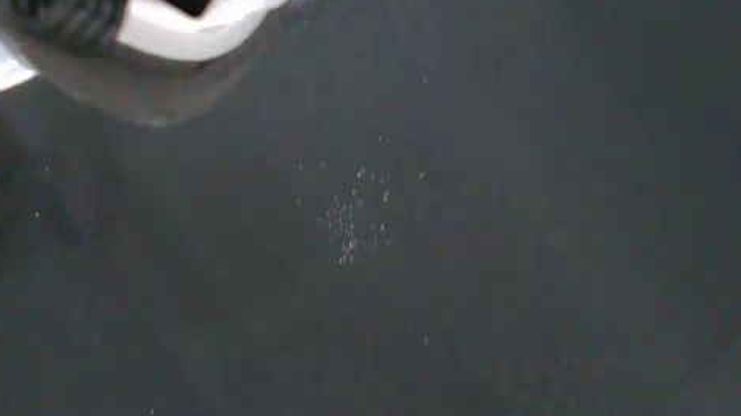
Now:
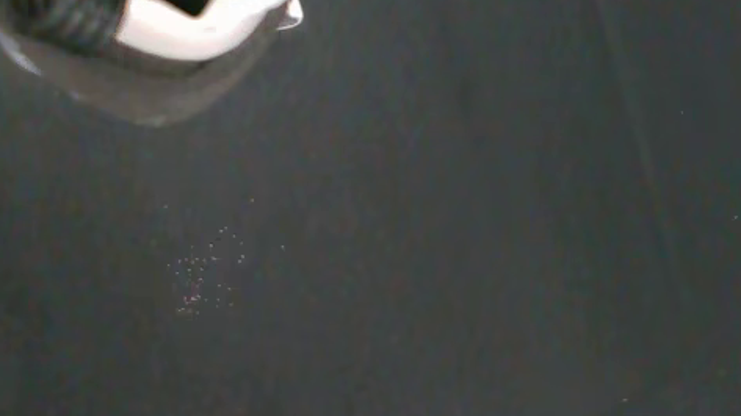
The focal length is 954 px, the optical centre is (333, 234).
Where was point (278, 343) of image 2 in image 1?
[442, 269]
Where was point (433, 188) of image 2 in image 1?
[553, 82]
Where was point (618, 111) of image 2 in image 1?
out of view
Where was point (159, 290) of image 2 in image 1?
[316, 245]
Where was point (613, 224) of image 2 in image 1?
out of view
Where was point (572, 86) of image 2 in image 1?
out of view
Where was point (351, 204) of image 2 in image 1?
[476, 118]
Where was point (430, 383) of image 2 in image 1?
[603, 273]
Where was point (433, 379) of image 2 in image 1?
[605, 268]
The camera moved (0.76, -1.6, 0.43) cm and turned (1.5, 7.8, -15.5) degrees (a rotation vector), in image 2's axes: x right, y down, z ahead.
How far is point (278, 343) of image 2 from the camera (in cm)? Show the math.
Same point in image 1: (442, 269)
Lens distortion: small
With the camera's turn undone = (442, 269) rotated by (-1.5, -7.8, 15.5) degrees = (297, 304)
Shift in y = 304 - 343 = -39 px
Pixels from centre = 304 - 234 = 70 px
Depth = (focal length * move down - pixels from centre * move ahead) / shift = (954 * (-1.6) - 70 * 0.43) / (-39) = (-1526.4 - 30.1) / (-39) = -1556.5 / (-39) = 39.9 cm
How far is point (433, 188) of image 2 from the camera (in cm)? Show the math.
Same point in image 1: (553, 82)
Lens distortion: small
With the camera's turn undone = (553, 82) rotated by (-1.5, -7.8, 15.5) degrees = (449, 156)
Shift in y = 156 - 188 = -32 px
Pixels from centre = 156 - 234 = -78 px
Depth = (focal length * move down - pixels from centre * move ahead) / shift = (954 * (-1.6) - (-78) * 0.43) / (-32) = (-1526.4 - (-33.54)) / (-32) = -1492.86 / (-32) = 46.7 cm
